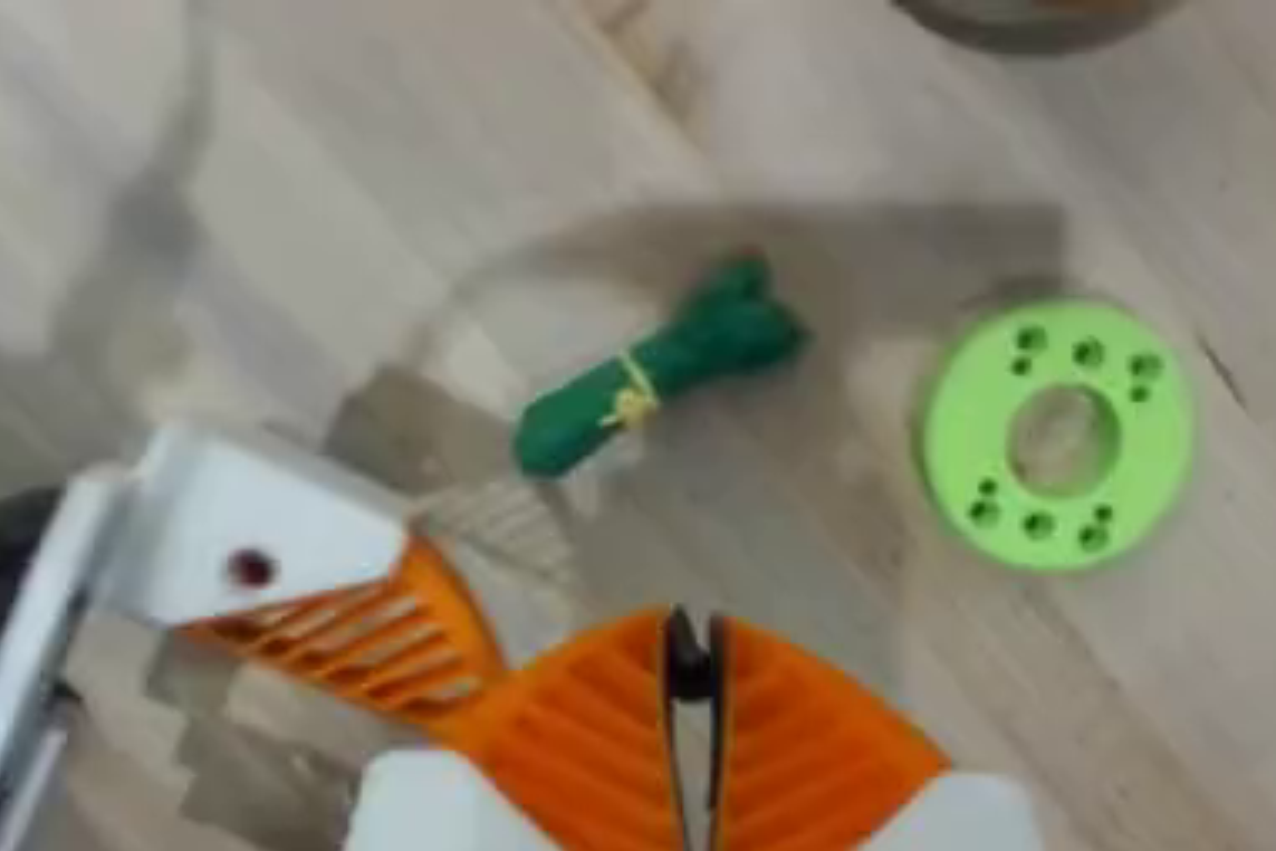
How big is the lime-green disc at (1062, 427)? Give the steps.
Actual size ≈ 8.8 cm
Endpoints: (997, 558), (1121, 309)
Apparent size = √((1121 − 997)² + (558 − 309)²) = 278 px
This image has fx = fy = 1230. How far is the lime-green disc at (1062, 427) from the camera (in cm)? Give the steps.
Depth = focal length × actual size ÷ apparent size = 1230 × 8.8 ÷ 278 = 38.9 cm
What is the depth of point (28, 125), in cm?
38.6
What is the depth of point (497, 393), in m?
0.410
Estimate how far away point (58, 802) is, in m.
0.443
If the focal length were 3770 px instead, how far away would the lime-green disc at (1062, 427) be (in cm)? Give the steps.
Depth = focal length × actual size ÷ apparent size = 3770 × 8.8 ÷ 278 = 119.3 cm
